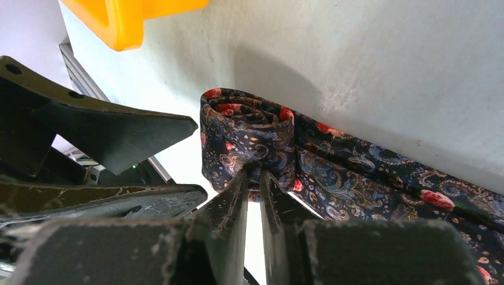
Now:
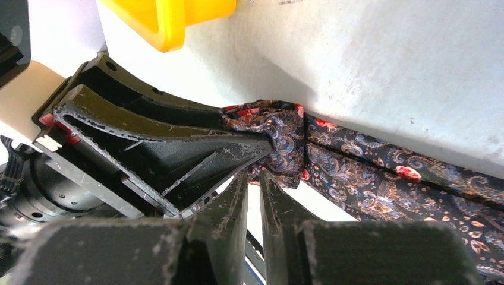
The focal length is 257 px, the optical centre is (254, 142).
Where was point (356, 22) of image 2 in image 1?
[355, 23]
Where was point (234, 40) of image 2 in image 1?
[208, 37]
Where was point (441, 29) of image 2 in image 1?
[465, 35]
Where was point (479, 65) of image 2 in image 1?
out of view
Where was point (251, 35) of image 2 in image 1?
[227, 32]
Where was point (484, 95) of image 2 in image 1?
out of view
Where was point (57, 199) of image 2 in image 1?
out of view
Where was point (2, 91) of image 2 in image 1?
out of view
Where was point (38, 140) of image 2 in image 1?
out of view
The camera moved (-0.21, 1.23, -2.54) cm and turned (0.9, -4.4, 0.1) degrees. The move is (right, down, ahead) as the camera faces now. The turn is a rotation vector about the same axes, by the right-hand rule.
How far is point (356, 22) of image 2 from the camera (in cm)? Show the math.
In image 1: (355, 23)
Lens distortion: small
With the camera's turn undone = (355, 23) rotated by (-0.9, 4.4, -0.1) degrees = (377, 24)
Disparity in x = 377 - 356 = 21 px
Pixels from centre = 377 - 254 = 123 px
Depth = (focal length * move right - pixels from centre * move ahead) / disparity = (257 * (-0.21) - 123 * (-2.54)) / 21 = (-53.97 - (-312.42)) / 21 = 258.45 / 21 = 12.3 cm
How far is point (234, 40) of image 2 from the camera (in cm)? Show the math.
In image 1: (208, 37)
Lens distortion: small
With the camera's turn undone = (208, 37) rotated by (-0.9, 4.4, -0.1) degrees = (228, 43)
Disparity in x = 228 - 234 = -6 px, too small to triangulate
Depth: about 19.6 cm
